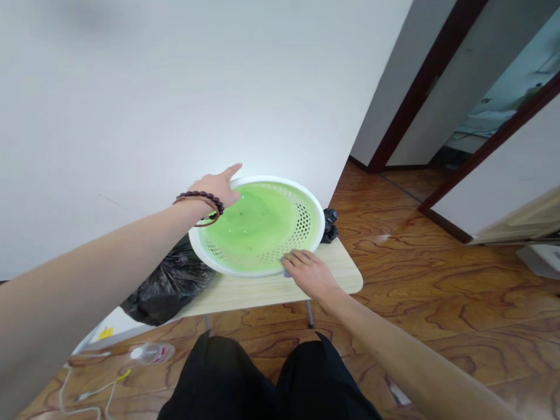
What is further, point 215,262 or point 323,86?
point 323,86

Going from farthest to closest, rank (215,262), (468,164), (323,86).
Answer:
(468,164), (323,86), (215,262)

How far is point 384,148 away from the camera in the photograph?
191.6cm

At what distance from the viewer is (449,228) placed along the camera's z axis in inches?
55.42

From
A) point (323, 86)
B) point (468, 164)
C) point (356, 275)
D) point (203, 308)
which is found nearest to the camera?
point (203, 308)

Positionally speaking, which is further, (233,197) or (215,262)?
(215,262)

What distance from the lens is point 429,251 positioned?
1.230 metres

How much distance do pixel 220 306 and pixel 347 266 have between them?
37.5cm

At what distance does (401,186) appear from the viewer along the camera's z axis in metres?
1.931

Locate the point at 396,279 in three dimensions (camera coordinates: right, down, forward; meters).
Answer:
(0.632, 0.508, 1.022)

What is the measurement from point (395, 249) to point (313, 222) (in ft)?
3.462

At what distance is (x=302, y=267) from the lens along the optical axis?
1.172ft

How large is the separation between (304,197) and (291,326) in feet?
2.604

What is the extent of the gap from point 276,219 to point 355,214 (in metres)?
1.021

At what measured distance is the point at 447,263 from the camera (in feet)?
3.835

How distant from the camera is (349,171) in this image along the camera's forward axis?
209.6cm

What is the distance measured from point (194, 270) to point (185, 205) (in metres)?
0.323

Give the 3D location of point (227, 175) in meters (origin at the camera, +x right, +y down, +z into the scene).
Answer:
(-0.086, -0.075, 0.303)

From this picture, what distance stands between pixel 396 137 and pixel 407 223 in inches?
42.74

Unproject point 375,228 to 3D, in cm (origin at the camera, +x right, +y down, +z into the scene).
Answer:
(69.0, 17.5, 136.1)

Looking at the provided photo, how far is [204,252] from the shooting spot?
13.16 inches

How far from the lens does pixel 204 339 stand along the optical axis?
15.30 inches
